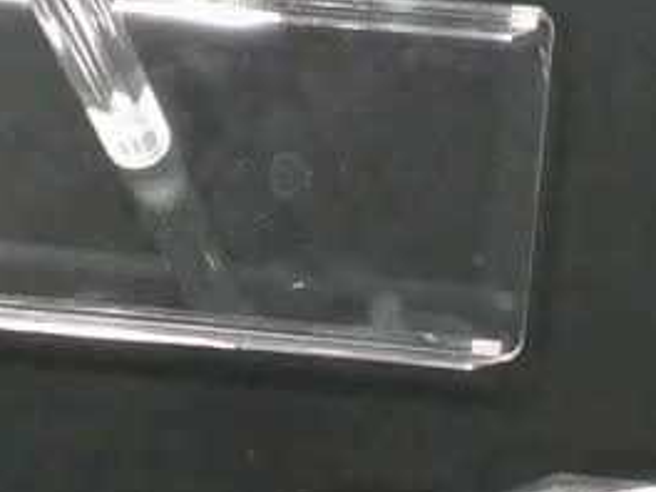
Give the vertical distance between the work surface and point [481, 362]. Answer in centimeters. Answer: 0.0 centimeters.
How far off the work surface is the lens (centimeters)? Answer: 34.1 centimeters.
